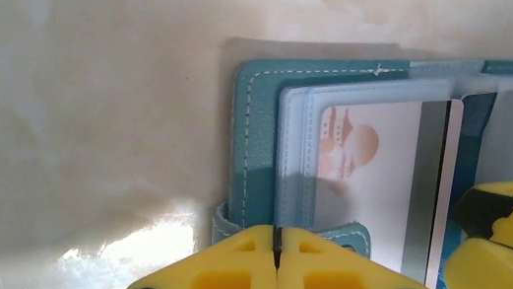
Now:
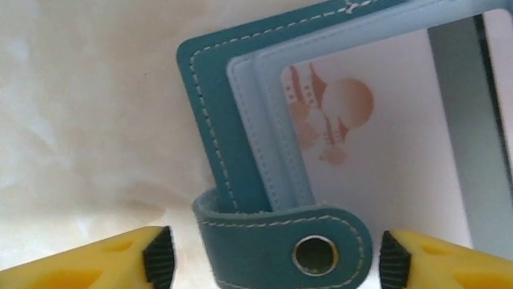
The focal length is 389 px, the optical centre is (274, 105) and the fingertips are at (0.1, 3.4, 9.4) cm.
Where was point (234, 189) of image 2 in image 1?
[247, 208]
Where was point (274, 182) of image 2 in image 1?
[287, 205]
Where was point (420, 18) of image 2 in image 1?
[420, 92]
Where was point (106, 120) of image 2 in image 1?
[124, 118]
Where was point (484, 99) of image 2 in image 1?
[436, 161]
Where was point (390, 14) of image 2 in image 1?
[404, 84]
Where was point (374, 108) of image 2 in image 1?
[376, 153]
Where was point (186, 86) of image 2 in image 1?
[236, 103]
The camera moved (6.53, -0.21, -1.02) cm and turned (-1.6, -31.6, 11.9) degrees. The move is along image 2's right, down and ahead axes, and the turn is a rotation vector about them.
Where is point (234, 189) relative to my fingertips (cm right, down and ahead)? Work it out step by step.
Match in image 1: (247, 208)
Lens distortion: small
Without the rotation = (247, 208) rotated by (1.6, 31.6, -11.9) degrees = (501, 189)
Shift in x = 501 - 234 = 267 px
Pixels from centre = 501 - 274 = 227 px
Depth = (focal length × move right - pixels from centre × move ahead) / shift = (389 × 6.53 - 227 × (-1.02)) / 267 = (2540.17 - (-231.54)) / 267 = 2771.71 / 267 = 10.4 cm
Right of the camera = (x - centre x) × depth / focal length = (234 - 274) × 10.4 / 389 = -1.1 cm
Down from the camera = (y - centre y) × depth / focal length = (189 - 105) × 10.4 / 389 = 2.2 cm
From the fingertips = (right, down, depth) - fingertips = (-1.1, 2.2, 10.4) - (0.1, 3.4, 9.4) = (-1.2, -1.2, 1.0) cm
Would the fingertips close on that exact spot? maybe
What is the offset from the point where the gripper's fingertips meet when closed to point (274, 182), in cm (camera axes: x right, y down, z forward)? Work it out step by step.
Match in image 1: (287, 205)
Lens distortion: small
Without the rotation = (287, 205) rotated by (1.6, 31.6, -11.9) degrees = (555, 182)
Shift in x = 555 - 274 = 281 px
Pixels from centre = 555 - 274 = 281 px
Depth = (focal length × move right - pixels from centre × move ahead) / shift = (389 × 6.53 - 281 × (-1.02)) / 281 = (2540.17 - (-286.62)) / 281 = 2826.79 / 281 = 10.1 cm
Right of the camera = (x - centre x) × depth / focal length = (274 - 274) × 10.1 / 389 = 0.0 cm
Down from the camera = (y - centre y) × depth / focal length = (182 - 105) × 10.1 / 389 = 2.0 cm
From the fingertips = (right, down, depth) - fingertips = (0.0, 2.0, 10.1) - (0.1, 3.4, 9.4) = (-0.1, -1.4, 0.7) cm
Would the fingertips close on that exact spot? maybe
